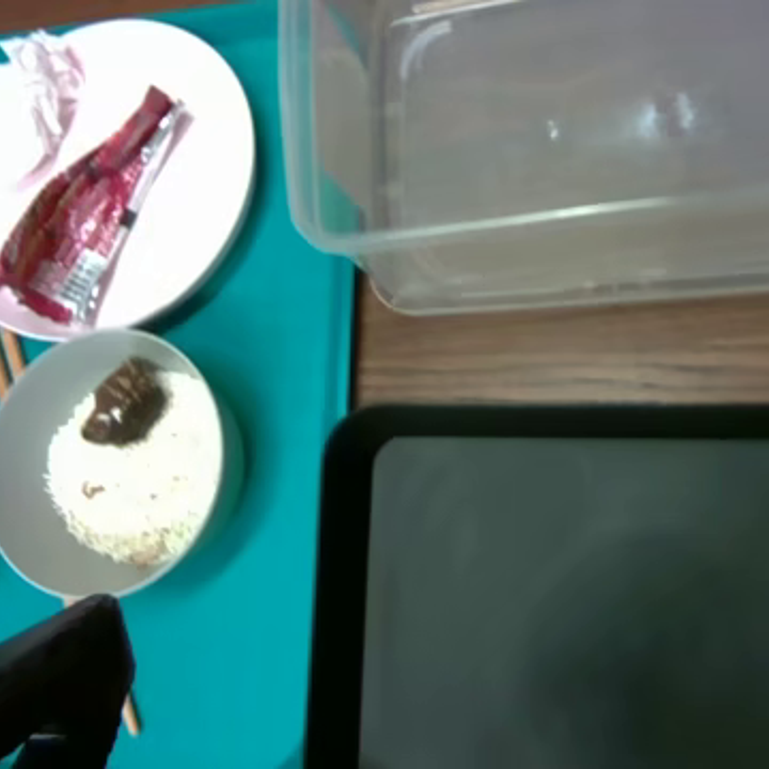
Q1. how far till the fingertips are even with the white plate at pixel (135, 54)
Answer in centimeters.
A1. 35.1 cm

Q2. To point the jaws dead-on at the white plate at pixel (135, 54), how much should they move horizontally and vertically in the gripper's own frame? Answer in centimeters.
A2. 18.1 cm to the left, 7.8 cm up

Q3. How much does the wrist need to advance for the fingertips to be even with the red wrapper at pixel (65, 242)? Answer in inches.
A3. 11.4 in

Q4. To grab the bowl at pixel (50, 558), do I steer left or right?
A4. left

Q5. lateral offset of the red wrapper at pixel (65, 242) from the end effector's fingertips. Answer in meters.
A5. 0.208 m to the left

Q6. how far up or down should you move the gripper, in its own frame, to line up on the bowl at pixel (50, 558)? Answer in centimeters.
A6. 13.7 cm down

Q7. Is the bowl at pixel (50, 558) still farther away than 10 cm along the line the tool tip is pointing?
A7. yep

